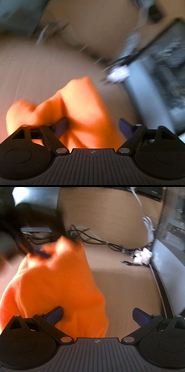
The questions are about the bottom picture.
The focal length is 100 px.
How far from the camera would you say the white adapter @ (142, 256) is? Around 378 millimeters.
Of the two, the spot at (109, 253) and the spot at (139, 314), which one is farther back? The spot at (109, 253).
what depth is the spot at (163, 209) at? Around 265 millimeters.
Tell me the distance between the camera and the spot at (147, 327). Around 64 millimeters.
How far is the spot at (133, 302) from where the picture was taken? Around 244 millimeters.
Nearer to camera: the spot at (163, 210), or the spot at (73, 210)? The spot at (163, 210).
